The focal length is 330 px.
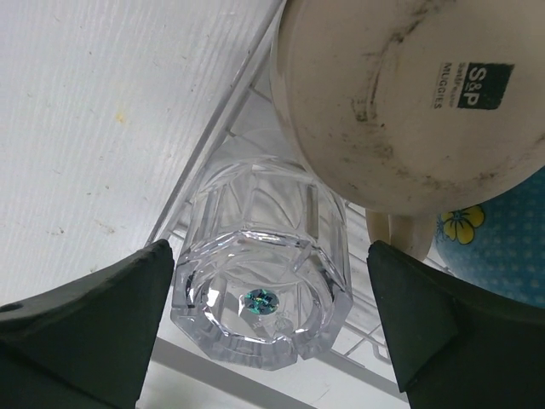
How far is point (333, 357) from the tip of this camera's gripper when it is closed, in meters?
0.229

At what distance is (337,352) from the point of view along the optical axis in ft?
1.056

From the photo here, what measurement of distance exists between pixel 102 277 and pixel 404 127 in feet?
0.311

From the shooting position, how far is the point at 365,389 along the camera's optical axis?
34.9 cm

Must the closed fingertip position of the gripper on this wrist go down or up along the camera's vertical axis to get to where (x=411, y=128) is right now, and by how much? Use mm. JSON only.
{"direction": "up", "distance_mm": 38}

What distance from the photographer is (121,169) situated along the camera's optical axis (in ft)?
0.788

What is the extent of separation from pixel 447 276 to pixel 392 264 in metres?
0.022

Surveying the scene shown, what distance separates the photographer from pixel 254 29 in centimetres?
19.3

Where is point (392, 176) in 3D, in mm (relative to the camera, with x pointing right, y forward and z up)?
(33, 93, 8)

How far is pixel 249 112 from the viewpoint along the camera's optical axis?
0.216 meters

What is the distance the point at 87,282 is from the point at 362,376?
0.322 meters

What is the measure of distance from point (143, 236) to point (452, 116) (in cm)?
24.4

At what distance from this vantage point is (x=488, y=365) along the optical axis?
6.7 cm

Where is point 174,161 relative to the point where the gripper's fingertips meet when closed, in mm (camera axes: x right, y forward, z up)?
(-69, 86, 50)

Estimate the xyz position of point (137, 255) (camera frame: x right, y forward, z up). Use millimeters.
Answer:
(-50, 121, -18)

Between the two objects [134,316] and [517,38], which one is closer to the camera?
[517,38]

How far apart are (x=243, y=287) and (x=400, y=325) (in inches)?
2.22

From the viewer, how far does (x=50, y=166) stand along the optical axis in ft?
0.792

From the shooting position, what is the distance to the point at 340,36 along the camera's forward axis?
81mm

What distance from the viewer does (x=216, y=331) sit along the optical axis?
0.417ft

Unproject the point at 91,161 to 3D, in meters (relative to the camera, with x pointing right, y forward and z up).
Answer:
(-0.132, 0.238, 0.033)

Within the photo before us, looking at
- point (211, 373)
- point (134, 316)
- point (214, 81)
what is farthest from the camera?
point (214, 81)

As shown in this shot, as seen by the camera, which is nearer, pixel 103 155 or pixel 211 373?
pixel 211 373

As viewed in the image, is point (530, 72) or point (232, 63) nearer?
point (530, 72)

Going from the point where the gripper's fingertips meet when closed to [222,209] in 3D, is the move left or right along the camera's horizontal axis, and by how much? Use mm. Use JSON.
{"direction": "left", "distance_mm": 19}

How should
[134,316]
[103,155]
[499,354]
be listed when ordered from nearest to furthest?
[499,354], [134,316], [103,155]

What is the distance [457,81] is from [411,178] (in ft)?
0.087
